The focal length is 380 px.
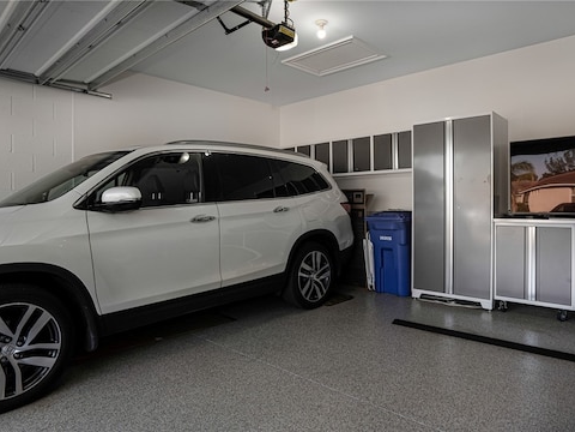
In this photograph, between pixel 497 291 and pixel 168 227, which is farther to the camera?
pixel 497 291

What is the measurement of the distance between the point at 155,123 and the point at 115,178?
108 inches

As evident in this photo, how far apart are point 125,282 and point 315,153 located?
13.7 feet

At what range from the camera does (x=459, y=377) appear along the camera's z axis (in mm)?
2474

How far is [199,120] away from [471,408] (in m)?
4.98

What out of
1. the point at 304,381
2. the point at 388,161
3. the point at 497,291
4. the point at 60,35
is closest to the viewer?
the point at 304,381

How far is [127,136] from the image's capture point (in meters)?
4.97

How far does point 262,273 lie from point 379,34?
2725 millimetres

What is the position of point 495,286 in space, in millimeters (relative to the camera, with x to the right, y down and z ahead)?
(2201, 741, 3907)

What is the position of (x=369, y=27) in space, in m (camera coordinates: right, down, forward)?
(0.82, -1.88, 3.74)

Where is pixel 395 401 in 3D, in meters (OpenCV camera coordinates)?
(0.64, 1.09, 2.20)

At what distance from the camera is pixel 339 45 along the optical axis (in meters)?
4.07

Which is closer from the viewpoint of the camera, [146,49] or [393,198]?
[146,49]

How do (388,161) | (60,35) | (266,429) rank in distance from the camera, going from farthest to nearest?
1. (388,161)
2. (60,35)
3. (266,429)

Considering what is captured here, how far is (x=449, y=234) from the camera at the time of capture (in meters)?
4.17

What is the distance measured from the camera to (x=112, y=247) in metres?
2.59

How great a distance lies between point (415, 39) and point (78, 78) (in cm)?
374

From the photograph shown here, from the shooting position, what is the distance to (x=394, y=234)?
15.2 feet

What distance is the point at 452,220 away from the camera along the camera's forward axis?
4.15 m

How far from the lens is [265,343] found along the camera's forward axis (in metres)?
3.16

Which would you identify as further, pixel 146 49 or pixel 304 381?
pixel 146 49

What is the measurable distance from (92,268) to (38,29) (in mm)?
2136

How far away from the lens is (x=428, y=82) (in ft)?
16.5
